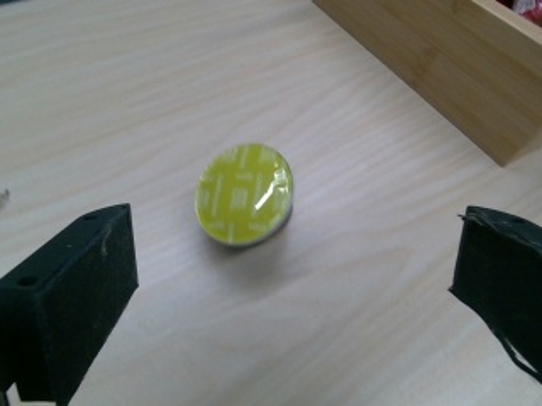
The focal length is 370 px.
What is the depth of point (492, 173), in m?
0.24
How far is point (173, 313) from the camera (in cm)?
18.1
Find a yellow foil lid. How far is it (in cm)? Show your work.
Pixel: (243, 197)
Edge pixels: (195, 196), (292, 196)
Size in pixels = 292 − 195 = 97 px
Real size ≈ 4.9 cm
Distance = focal length × real size / size in pixels = 370 × 4.9 / 97 = 18.7 cm
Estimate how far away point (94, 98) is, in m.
0.26
